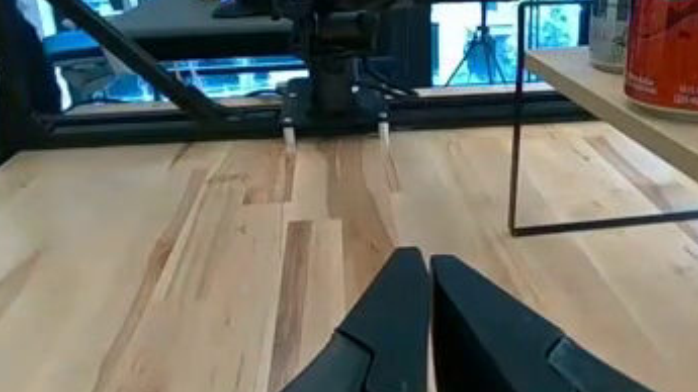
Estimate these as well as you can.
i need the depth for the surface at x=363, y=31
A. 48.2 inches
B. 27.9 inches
B
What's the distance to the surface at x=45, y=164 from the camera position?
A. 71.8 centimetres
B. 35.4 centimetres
A
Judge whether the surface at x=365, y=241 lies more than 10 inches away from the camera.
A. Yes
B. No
A
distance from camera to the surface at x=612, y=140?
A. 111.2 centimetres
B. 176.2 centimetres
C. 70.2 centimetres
C
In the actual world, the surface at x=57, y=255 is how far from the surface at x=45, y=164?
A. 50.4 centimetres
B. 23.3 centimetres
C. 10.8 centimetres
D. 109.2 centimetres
B
